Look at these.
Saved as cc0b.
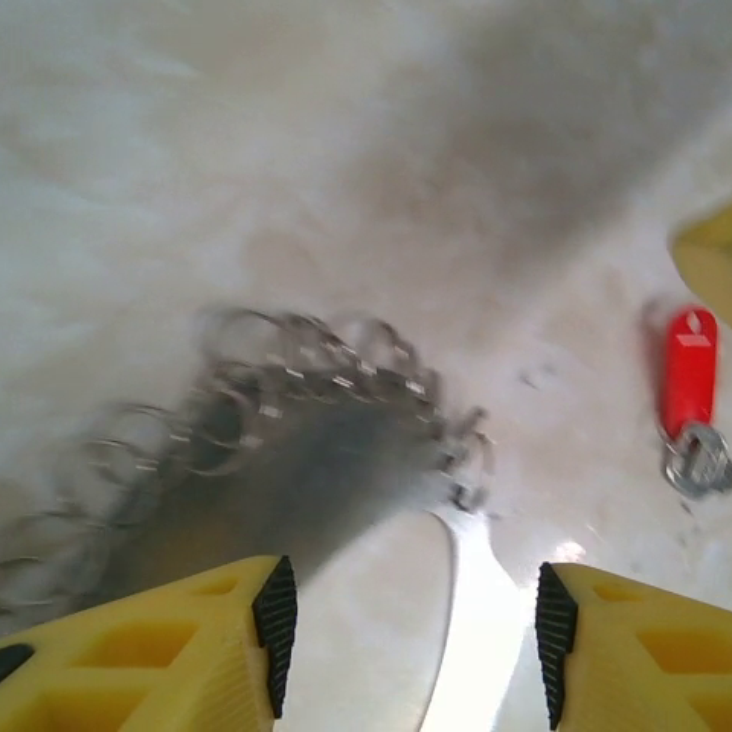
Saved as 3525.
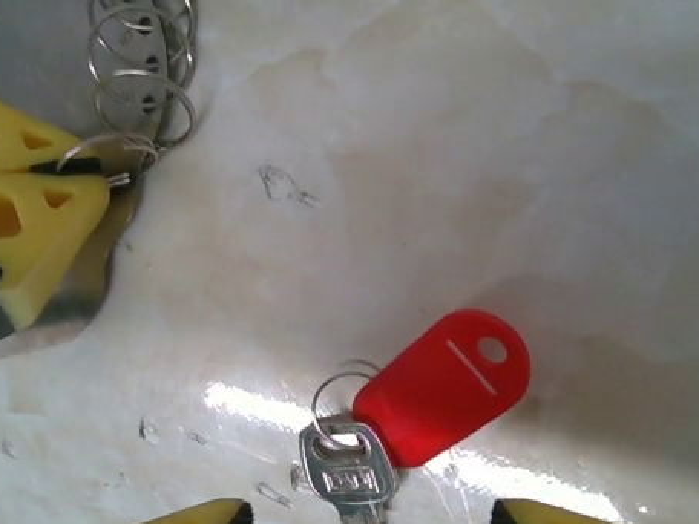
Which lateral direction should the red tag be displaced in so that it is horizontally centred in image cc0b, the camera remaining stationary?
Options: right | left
left
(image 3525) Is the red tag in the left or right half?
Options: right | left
right
